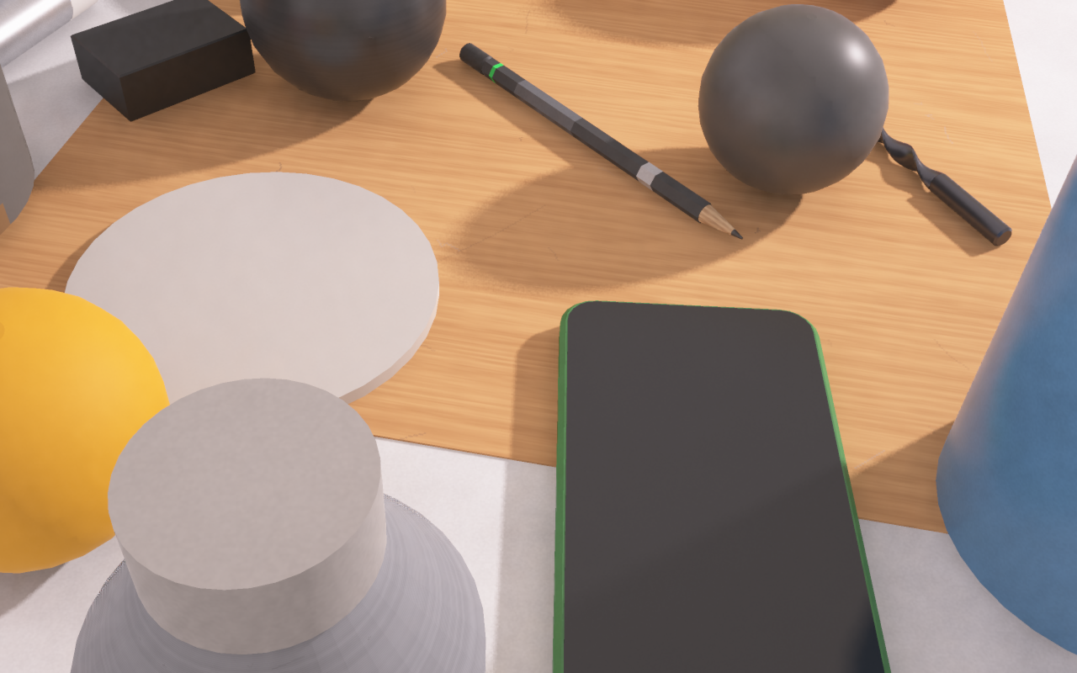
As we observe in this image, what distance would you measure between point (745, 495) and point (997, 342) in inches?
2.56

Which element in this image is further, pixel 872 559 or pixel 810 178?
pixel 810 178

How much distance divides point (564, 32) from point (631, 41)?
0.026 metres

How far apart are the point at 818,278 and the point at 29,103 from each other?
0.264 meters

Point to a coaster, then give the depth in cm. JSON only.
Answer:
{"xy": [267, 283], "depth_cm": 31.4}

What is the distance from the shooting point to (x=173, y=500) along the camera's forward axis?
125 millimetres

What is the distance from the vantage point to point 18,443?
216mm

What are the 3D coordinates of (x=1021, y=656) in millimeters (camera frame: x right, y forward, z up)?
(105, 246, -70)

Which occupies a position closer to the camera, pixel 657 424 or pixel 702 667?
pixel 702 667

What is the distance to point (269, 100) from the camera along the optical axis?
38.5 cm

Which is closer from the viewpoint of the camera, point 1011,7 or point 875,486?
point 875,486

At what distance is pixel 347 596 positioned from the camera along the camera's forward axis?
12.8 centimetres

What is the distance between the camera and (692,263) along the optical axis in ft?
1.095

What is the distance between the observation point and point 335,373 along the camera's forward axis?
291 millimetres

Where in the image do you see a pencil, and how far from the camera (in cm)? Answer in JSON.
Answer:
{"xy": [596, 140], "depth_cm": 36.7}

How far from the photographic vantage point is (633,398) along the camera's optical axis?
0.283 meters

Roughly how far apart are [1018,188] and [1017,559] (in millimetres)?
164

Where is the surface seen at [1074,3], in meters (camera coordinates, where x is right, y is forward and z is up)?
(0.218, 0.460, 0.135)

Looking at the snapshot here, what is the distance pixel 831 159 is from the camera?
0.328m
